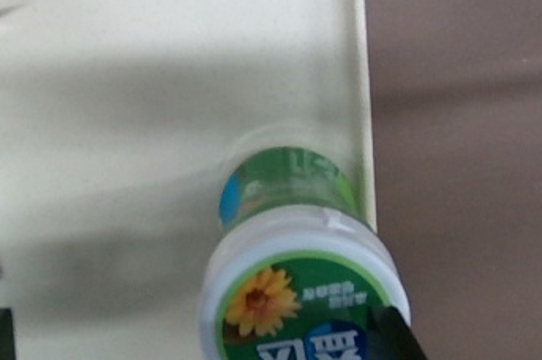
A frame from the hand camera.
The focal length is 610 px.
In this image, the green gum sits on the gripper's right.
